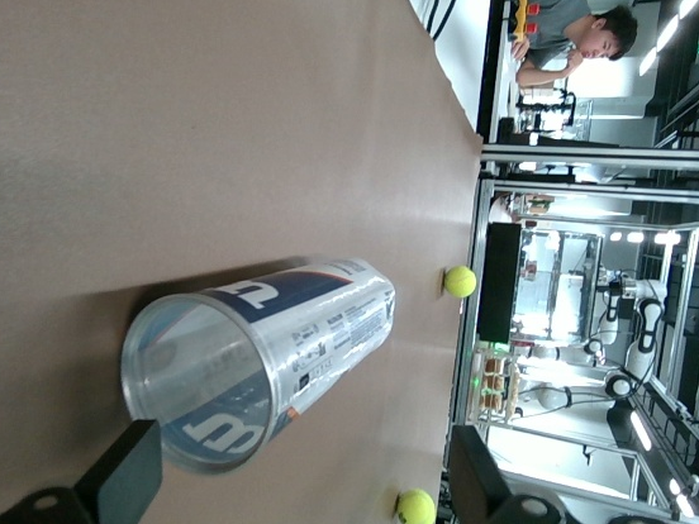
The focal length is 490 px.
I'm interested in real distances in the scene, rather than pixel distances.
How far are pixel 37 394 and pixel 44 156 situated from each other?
8.6cm

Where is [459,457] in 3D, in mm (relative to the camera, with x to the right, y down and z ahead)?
(31, 55, 138)

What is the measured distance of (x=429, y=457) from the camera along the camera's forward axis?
1.182 m

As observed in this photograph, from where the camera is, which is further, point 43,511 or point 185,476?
point 185,476

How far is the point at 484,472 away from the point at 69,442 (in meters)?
0.161

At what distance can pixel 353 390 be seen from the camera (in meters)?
0.540

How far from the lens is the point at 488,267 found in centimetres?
202.0

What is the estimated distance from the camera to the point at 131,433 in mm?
138

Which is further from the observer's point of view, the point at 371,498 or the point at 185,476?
the point at 371,498

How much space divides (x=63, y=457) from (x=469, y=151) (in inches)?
45.19

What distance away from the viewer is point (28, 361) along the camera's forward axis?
6.68 inches

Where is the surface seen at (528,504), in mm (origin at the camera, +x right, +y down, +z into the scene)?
(39, 53, 107)

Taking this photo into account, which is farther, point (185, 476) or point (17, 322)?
point (185, 476)

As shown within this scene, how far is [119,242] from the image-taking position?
204mm

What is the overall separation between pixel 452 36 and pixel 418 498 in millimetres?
825

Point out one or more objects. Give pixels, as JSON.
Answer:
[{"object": "can", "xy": [258, 357]}]

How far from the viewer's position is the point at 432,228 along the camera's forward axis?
871 mm

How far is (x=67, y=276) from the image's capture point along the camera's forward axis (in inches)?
7.13
